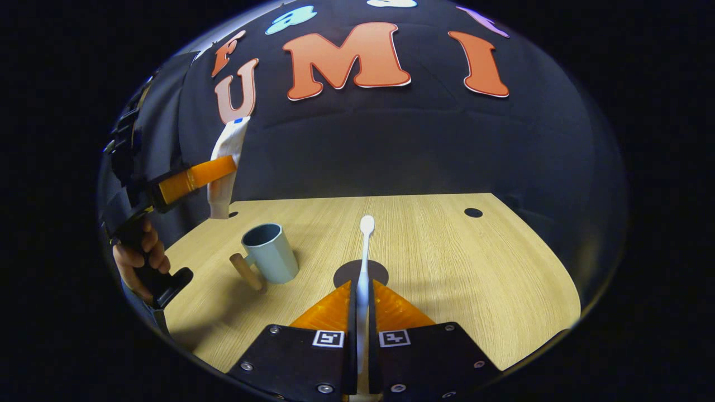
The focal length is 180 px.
**I want to know how far the cup at (270, 253) is from the camera. (Unit: centimeters)**
24.1 cm

**From the camera, how far is the desk at (447, 263), in centimeters?**
27.8 cm

**Which is the more faraway one, the surface at (378, 124) or the coaster at (346, 273)?**
the surface at (378, 124)

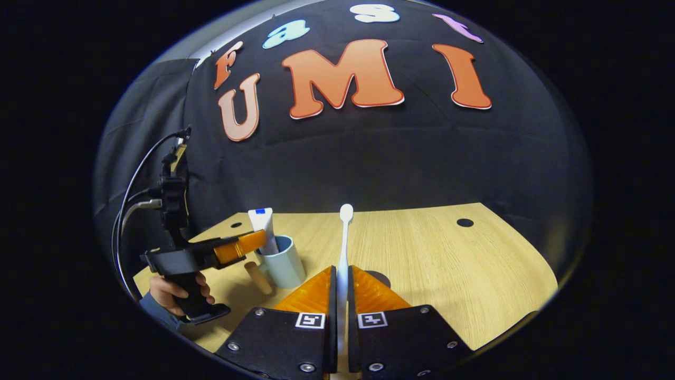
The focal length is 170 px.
**I want to know how far the cup at (285, 264) is from the camera. (Unit: centimeters)**
24.6 cm

**From the camera, how far is the surface at (388, 101), in centimeters?**
41.2 cm

**Which is the more faraway one, the coaster at (381, 276) or the surface at (362, 202)?**
the surface at (362, 202)

